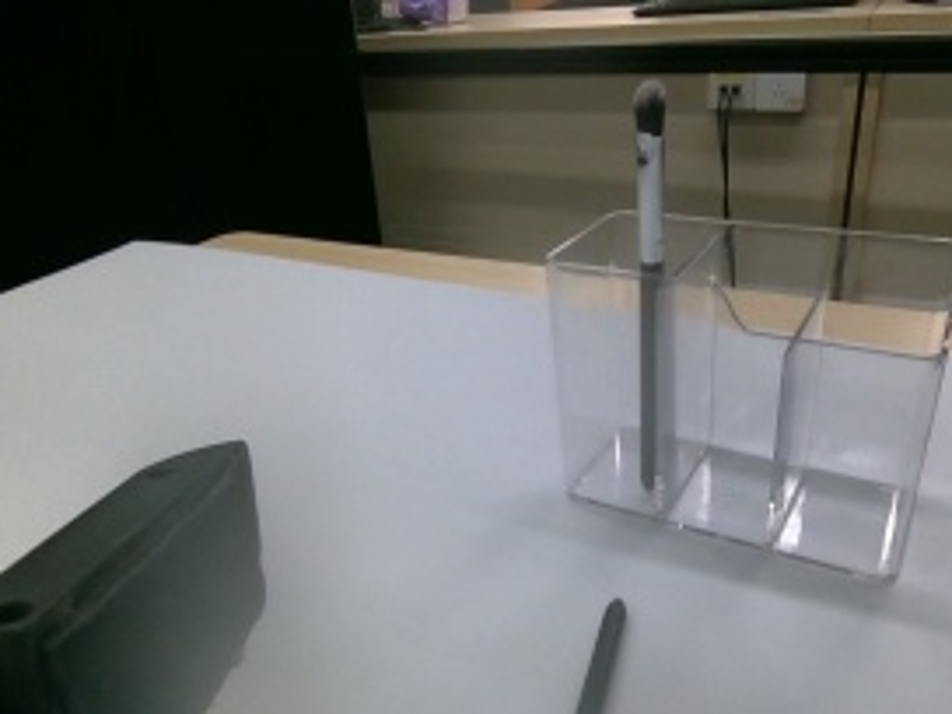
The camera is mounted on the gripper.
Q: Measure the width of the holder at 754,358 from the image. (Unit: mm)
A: 125 mm
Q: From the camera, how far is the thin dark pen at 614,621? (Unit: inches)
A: 9.7 in
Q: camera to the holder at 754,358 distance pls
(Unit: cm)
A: 23.8 cm
